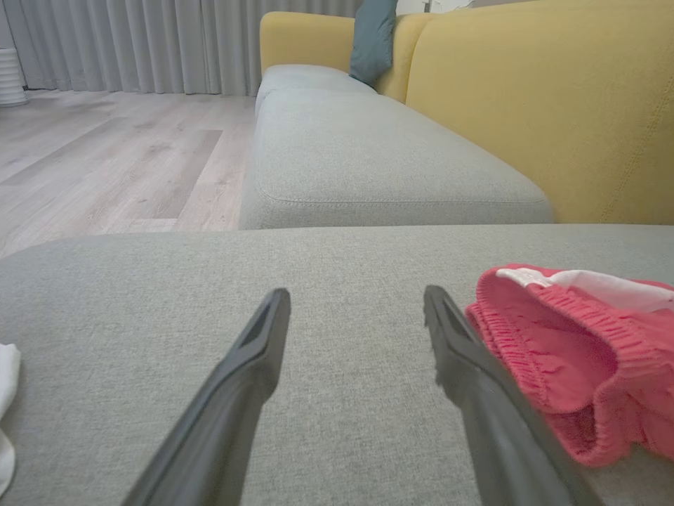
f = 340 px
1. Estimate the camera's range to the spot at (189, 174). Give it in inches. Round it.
60 in.
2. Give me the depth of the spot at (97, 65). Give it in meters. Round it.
3.10 m.
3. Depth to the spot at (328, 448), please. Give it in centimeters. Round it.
16 cm.
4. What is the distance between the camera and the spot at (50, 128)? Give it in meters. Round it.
2.05 m.
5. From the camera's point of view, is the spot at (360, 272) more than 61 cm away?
No.
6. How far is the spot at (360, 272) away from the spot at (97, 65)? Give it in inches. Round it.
153 in.
